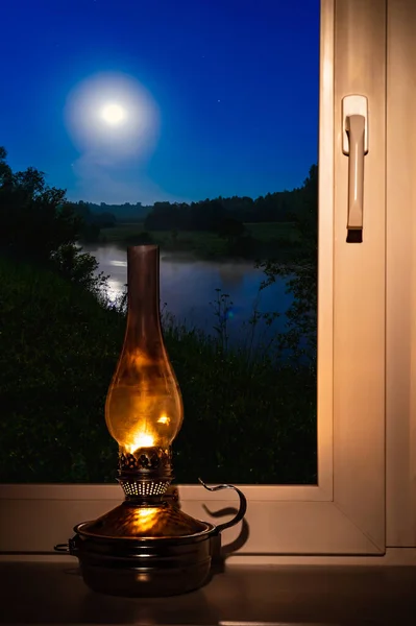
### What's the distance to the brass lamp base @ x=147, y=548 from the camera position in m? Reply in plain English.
1.41 m from the camera.

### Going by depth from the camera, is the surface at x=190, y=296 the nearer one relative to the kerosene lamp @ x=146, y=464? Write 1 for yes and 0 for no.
0

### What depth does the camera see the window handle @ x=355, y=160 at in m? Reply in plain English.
The camera is 1.57 m from the window handle @ x=355, y=160.

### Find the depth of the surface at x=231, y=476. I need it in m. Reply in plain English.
The depth is 1.68 m.

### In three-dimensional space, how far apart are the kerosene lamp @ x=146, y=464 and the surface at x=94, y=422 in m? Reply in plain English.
0.24 m or so.

